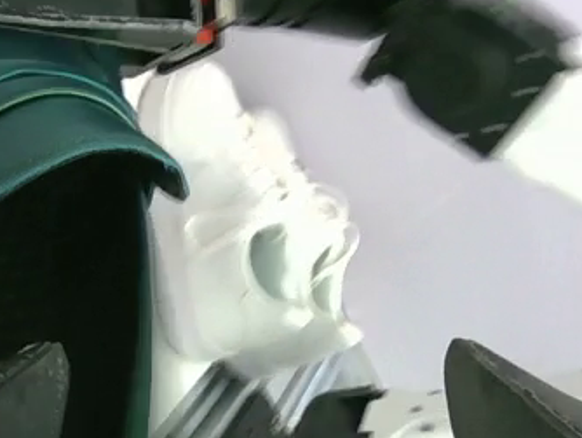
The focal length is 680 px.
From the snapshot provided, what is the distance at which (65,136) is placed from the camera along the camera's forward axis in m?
0.164

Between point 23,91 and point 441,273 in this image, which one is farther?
point 441,273

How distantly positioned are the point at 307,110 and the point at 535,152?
43.0cm

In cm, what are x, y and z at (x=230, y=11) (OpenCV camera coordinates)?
(-2.3, -7.7, 25.9)

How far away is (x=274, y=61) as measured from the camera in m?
0.722

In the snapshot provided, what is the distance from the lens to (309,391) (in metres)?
0.700

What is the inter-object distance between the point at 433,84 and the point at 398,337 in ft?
1.738

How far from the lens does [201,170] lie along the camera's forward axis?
56.8cm

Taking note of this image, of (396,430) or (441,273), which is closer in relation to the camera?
(396,430)

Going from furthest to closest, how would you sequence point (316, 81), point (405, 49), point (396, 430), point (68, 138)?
point (316, 81) → point (396, 430) → point (405, 49) → point (68, 138)

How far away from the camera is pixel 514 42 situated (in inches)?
11.93

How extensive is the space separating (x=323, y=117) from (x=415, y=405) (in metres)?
0.363

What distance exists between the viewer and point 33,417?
4.93 inches

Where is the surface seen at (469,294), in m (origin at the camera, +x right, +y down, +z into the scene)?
(0.194, 0.083, 0.754)

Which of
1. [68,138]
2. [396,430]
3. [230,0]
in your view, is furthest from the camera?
[396,430]

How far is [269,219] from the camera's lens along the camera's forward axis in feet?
1.771

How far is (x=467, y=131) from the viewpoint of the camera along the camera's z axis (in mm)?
324

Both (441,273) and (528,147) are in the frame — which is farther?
(441,273)

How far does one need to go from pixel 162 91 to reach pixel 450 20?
1.195 ft

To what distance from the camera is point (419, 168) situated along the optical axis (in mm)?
717

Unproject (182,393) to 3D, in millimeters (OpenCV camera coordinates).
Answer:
(-89, 142, 541)

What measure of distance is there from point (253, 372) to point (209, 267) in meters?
0.128

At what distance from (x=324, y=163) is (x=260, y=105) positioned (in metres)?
0.093
